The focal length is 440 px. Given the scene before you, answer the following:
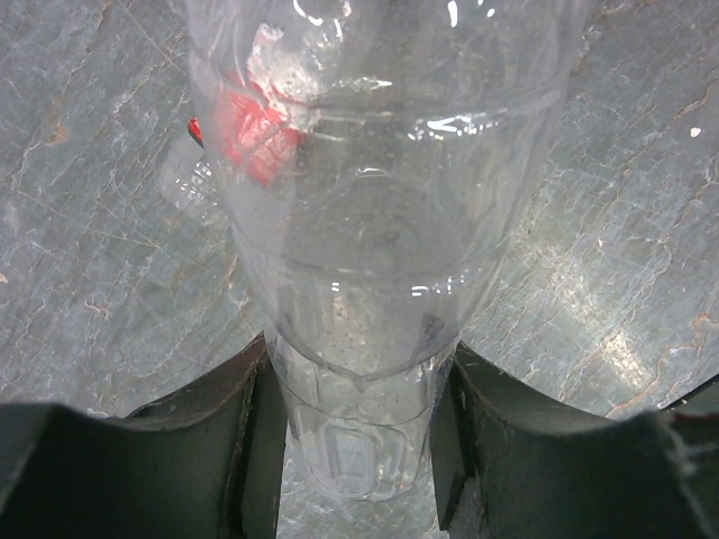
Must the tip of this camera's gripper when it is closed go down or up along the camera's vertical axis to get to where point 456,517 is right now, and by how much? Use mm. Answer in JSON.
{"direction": "down", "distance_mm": 37}

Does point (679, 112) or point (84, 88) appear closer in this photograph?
point (679, 112)

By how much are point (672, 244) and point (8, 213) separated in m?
0.505

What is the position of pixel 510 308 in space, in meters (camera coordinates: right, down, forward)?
(0.105, 0.027, 0.319)

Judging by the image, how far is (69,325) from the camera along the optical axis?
35.0 cm

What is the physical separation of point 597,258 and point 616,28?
16.1cm

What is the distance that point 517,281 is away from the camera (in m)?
0.317

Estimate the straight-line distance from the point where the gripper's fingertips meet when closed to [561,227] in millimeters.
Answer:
222

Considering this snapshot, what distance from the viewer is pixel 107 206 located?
342 millimetres

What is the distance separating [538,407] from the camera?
8.0cm

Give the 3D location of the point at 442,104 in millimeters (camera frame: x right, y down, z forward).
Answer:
(55, -120, 316)

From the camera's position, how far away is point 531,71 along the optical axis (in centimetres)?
31.3

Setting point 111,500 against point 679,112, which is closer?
point 111,500

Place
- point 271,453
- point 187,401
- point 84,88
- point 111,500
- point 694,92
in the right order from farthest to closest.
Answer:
point 84,88
point 694,92
point 271,453
point 187,401
point 111,500

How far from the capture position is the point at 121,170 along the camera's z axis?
0.340 m

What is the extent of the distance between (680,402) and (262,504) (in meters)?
0.330

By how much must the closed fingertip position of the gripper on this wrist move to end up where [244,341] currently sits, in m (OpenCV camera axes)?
(-0.091, 0.035, 0.188)

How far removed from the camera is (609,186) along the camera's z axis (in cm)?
30.8

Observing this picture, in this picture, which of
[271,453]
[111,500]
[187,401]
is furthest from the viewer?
[271,453]

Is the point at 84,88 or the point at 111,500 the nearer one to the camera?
the point at 111,500

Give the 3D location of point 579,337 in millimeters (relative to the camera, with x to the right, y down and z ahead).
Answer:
(153, 48, 315)

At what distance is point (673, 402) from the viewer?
1.022 feet

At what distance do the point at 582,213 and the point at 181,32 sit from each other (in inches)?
12.82

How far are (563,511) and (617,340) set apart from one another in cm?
30.1

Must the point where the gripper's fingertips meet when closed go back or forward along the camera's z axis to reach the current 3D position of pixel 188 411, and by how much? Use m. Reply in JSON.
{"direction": "back", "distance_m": 0.075}

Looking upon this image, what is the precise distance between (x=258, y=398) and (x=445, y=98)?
281 millimetres

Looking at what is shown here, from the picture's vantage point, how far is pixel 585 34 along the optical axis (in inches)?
11.99
